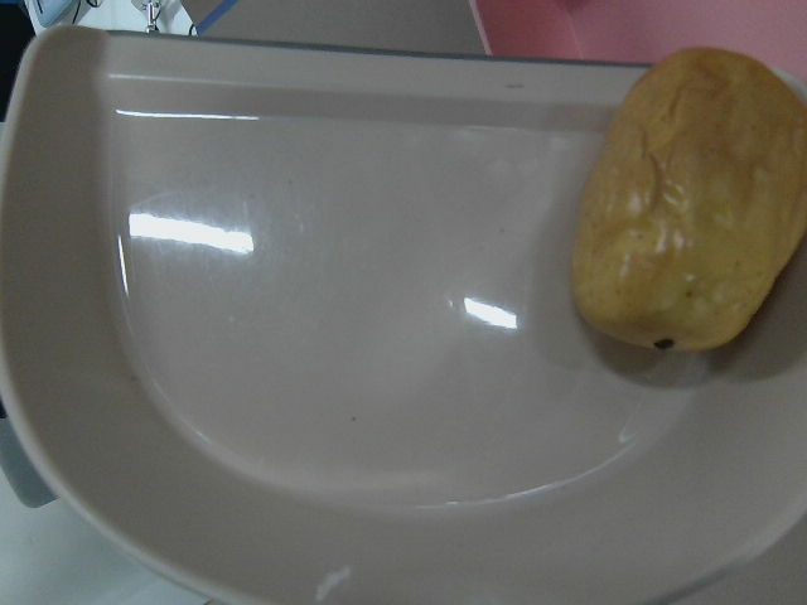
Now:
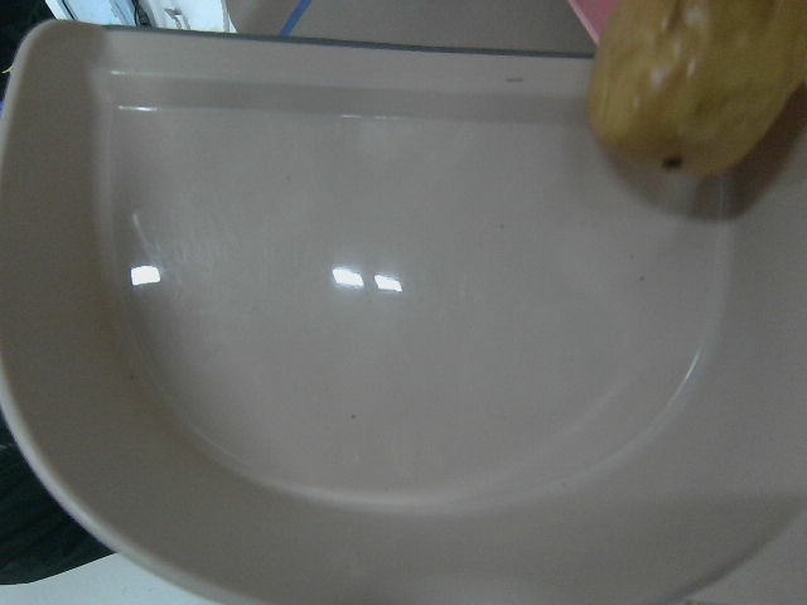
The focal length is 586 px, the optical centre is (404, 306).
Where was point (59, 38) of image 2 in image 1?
moved
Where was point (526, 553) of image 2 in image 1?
out of view
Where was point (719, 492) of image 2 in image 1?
out of view
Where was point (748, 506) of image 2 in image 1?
out of view
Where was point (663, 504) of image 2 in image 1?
out of view
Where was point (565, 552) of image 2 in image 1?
out of view
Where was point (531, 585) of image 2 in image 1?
out of view
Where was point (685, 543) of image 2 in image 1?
out of view
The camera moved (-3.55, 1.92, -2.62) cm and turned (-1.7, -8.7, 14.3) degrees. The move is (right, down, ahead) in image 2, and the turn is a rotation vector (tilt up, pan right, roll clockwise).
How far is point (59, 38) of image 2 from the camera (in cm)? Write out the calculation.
Same point in image 1: it moved, so can't triangulate
Depth by eye ≈ 20.0 cm
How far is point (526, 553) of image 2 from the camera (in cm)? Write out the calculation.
Same point in image 1: out of view, so can't triangulate
Depth by eye ≈ 17.2 cm
